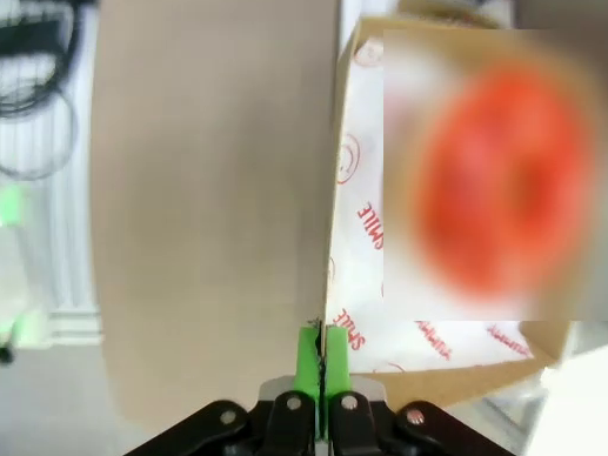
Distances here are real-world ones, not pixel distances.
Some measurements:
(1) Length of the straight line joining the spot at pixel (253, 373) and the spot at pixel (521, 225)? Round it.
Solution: 39 cm.
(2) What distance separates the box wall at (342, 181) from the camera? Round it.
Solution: 19 cm.
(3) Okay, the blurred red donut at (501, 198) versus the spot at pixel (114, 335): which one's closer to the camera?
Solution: The blurred red donut at (501, 198).
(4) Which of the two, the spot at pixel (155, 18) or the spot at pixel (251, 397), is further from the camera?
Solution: The spot at pixel (251, 397).
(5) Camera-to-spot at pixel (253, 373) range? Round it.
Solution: 48 cm.
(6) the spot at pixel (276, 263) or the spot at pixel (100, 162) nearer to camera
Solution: The spot at pixel (100, 162).
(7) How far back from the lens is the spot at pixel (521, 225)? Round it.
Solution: 17 cm.
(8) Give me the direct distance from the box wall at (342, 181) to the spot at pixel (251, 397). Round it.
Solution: 39 cm.
